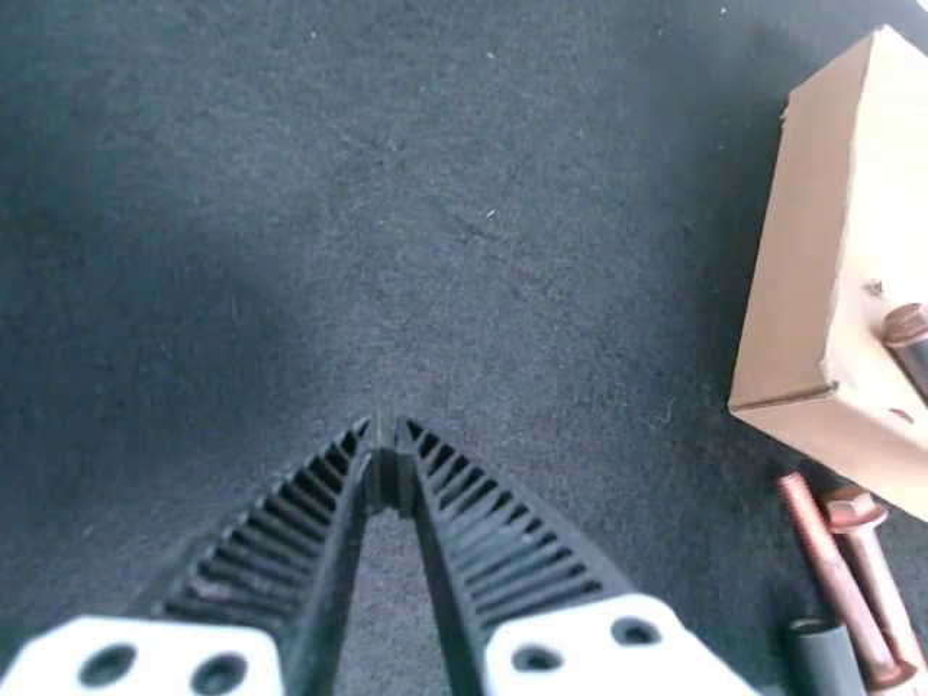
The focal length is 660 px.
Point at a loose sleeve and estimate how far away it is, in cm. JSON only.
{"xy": [825, 660], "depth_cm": 18.0}
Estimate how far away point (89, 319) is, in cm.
15.5
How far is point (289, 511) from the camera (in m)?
0.100
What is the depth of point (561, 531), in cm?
9.5
